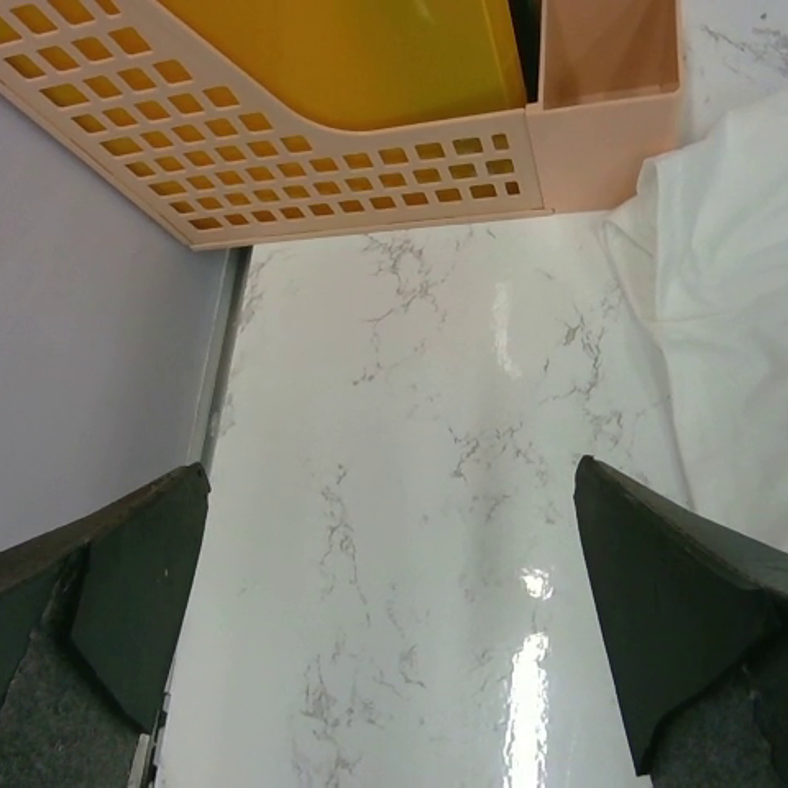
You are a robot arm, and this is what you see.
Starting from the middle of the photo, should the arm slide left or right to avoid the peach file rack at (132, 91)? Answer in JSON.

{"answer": "right"}

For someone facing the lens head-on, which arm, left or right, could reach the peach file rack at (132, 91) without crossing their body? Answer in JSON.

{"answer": "right"}

